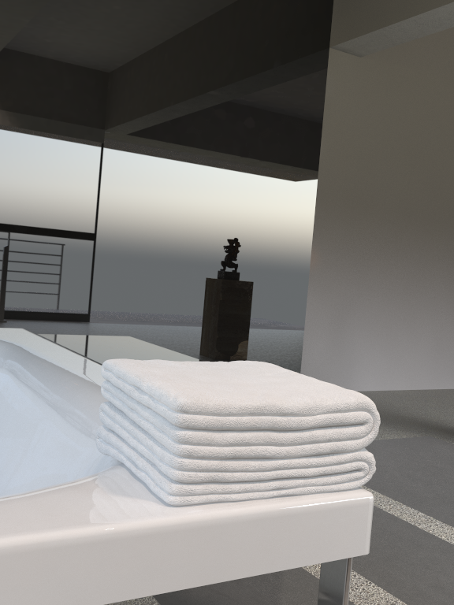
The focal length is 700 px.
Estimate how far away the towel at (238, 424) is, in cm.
101.3
